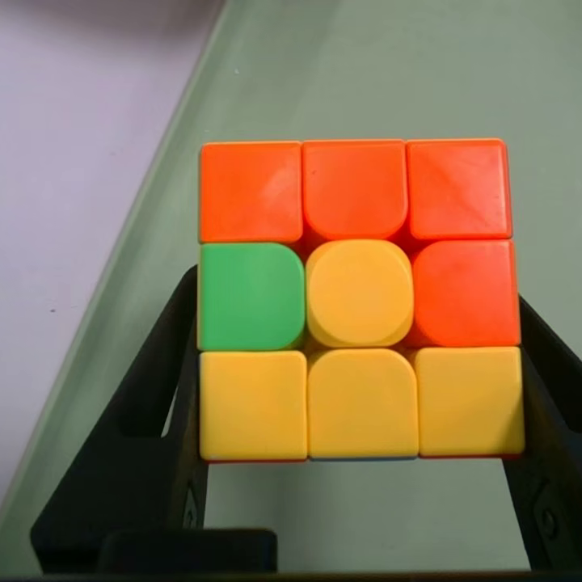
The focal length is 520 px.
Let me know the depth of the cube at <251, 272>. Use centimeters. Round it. 10
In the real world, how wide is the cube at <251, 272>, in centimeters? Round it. 2
